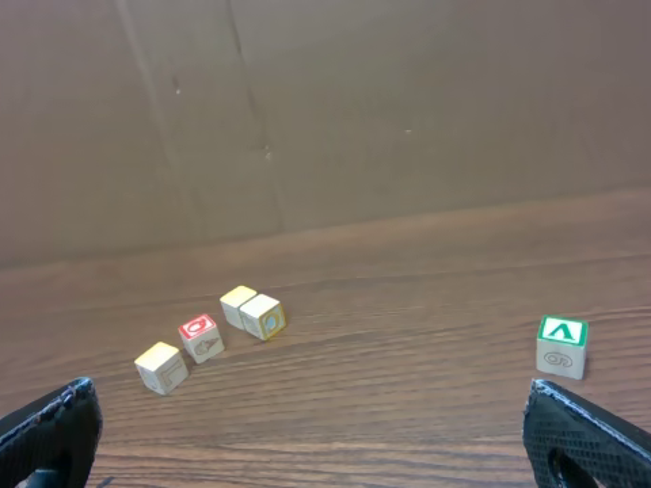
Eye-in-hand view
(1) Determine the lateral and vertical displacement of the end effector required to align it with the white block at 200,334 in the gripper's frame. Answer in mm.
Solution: Go 104 millimeters left and 177 millimeters down.
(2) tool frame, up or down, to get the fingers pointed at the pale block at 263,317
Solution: Go down.
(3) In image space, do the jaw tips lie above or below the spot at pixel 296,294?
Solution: The jaw tips appear below the spot at pixel 296,294 in the photo.
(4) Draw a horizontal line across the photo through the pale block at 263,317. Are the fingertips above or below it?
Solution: The fingertips appear below the pale block at 263,317 in the photo.
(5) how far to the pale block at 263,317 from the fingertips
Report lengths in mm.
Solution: Something like 331 millimeters.
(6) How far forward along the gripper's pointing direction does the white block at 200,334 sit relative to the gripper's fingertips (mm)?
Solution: Around 265 millimeters forward.
